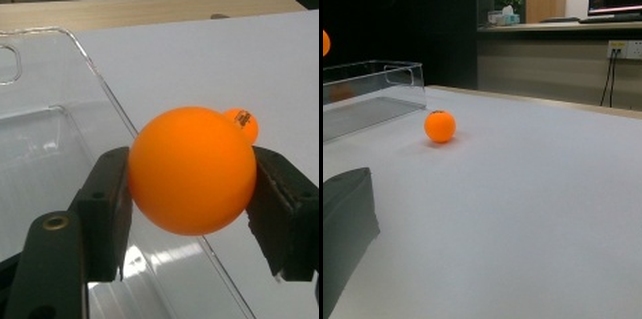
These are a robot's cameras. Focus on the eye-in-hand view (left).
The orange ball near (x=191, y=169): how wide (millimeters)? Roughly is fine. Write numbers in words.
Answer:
thirty-four millimetres
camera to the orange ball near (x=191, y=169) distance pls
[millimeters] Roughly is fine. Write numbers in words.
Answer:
seventy-two millimetres
